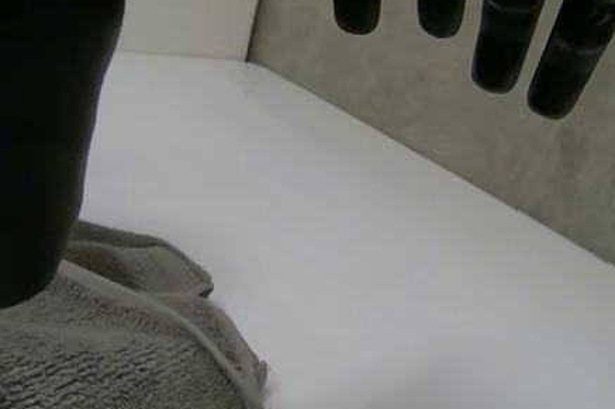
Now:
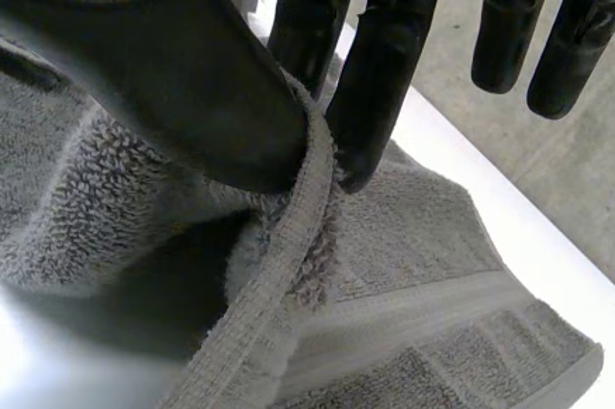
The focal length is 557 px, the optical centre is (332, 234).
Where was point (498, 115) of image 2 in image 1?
[483, 150]
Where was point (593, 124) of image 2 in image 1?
[572, 138]
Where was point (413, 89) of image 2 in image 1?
[395, 143]
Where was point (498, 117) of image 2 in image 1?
[483, 152]
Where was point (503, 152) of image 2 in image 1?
[497, 181]
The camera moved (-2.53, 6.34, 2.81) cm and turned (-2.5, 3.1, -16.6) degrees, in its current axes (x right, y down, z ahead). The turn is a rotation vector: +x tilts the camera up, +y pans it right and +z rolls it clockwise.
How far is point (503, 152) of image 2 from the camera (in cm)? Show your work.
Same point in image 1: (497, 181)
Lens distortion: small
Corrected for the turn = (497, 181) rotated by (2.5, -3.1, 16.6) degrees = (477, 202)
Disparity in y = 202 - 152 = 50 px
Pixels from centre = 202 - 234 = -32 px
Depth = (focal length × move down - pixels from centre × move ahead) / disparity = (557 × 6.34 - (-32) × 2.81) / 50 = (3531.38 - (-89.92)) / 50 = 3621.3 / 50 = 72.4 cm
